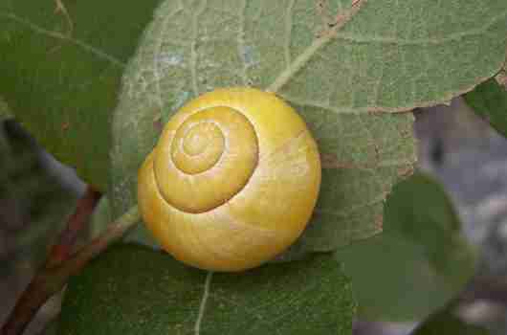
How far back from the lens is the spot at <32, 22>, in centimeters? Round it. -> Approximately 11 cm
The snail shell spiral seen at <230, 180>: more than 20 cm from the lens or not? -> No
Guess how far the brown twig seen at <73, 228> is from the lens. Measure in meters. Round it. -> Approximately 0.11 m
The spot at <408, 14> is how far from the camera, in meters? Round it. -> Approximately 0.10 m
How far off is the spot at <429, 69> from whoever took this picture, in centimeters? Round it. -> Approximately 10 cm
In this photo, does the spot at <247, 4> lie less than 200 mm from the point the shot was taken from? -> Yes
